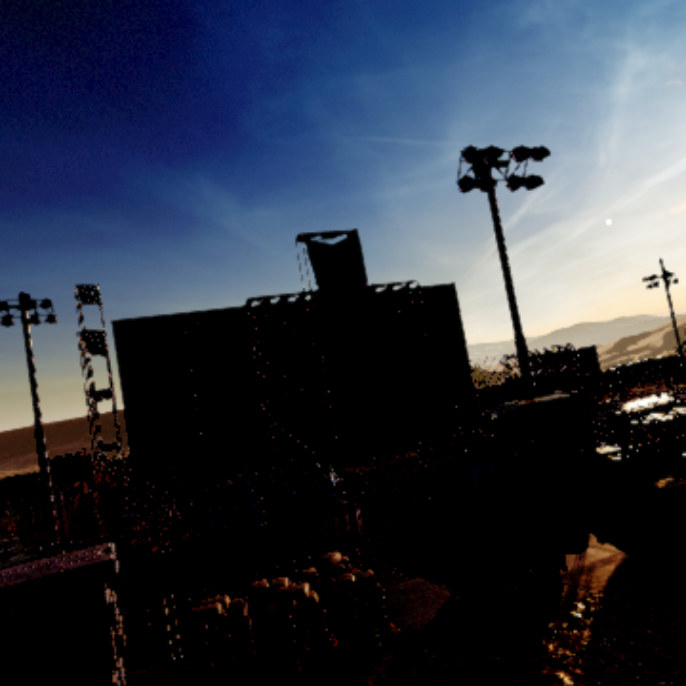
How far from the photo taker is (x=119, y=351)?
3831 cm

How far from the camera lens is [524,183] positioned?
56.7ft

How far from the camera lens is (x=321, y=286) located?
133 ft

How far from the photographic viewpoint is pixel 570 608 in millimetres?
12283

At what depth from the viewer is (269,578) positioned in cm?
2681

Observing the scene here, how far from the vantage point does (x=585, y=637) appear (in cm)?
1095
